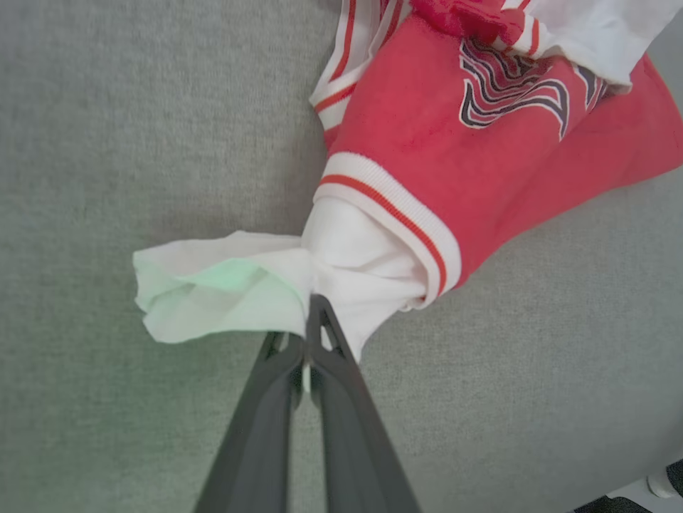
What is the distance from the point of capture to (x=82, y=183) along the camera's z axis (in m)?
0.123

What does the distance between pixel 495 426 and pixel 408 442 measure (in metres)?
0.061

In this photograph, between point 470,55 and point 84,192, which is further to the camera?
point 470,55

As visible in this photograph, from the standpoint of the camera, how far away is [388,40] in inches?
6.31

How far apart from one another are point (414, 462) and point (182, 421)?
0.120 meters

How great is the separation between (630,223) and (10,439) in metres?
0.394

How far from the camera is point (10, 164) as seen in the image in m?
0.114

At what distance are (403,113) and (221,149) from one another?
7.9 centimetres

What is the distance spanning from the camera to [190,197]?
0.139 metres

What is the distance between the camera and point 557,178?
20.8 centimetres

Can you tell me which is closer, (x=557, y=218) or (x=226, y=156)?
(x=226, y=156)

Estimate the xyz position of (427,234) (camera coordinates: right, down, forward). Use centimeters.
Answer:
(3.1, -0.8, 13.0)

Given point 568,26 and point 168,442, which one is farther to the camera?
point 568,26

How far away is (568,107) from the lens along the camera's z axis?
0.591 feet

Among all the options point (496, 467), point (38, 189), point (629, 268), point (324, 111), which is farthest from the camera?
point (629, 268)

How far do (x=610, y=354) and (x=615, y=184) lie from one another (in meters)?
0.121

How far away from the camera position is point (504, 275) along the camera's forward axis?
21.4 centimetres

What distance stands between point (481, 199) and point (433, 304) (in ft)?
0.213

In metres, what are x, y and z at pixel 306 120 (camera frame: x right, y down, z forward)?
(-0.017, -0.065, 0.166)

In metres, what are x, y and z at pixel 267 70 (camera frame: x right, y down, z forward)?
(-0.035, -0.089, 0.162)

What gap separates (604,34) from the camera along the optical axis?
7.94 inches

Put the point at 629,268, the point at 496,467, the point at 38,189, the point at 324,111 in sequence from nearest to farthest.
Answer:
the point at 38,189 → the point at 324,111 → the point at 496,467 → the point at 629,268

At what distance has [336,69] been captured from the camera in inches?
6.67
